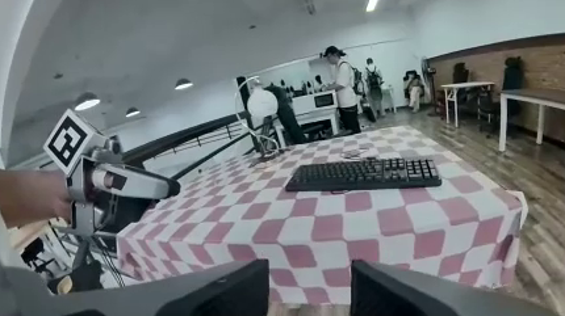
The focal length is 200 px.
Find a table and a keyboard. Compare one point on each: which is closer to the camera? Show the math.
Table: at (326, 223), depth ≈ 43.7 cm
Keyboard: at (363, 176), depth ≈ 55.3 cm
Comparison: 43.7 < 55.3
Closer: table
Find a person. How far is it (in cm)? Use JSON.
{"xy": [343, 87], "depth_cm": 275.8}
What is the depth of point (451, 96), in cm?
336.2
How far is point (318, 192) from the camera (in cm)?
57.9
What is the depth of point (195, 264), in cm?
51.7
